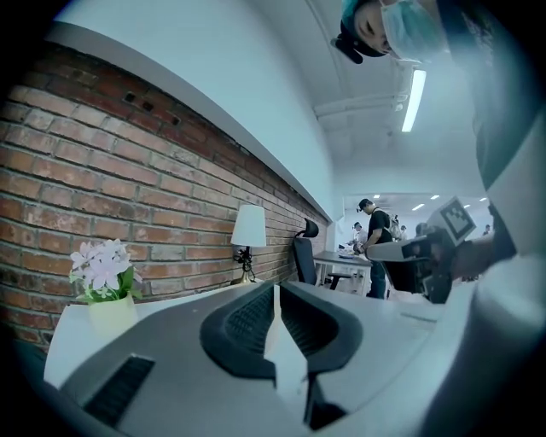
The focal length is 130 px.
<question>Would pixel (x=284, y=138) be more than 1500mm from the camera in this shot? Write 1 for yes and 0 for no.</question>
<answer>0</answer>
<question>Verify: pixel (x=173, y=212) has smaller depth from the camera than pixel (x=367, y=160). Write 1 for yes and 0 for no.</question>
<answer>1</answer>
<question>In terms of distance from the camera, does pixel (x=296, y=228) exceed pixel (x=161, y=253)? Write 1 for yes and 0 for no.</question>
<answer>1</answer>
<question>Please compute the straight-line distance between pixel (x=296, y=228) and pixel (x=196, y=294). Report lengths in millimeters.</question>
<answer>1034</answer>
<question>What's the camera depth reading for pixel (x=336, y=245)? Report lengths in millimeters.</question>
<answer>2822</answer>
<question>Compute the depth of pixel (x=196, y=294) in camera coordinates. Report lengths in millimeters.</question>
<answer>436</answer>
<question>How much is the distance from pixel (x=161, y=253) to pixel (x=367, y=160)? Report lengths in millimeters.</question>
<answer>3579</answer>
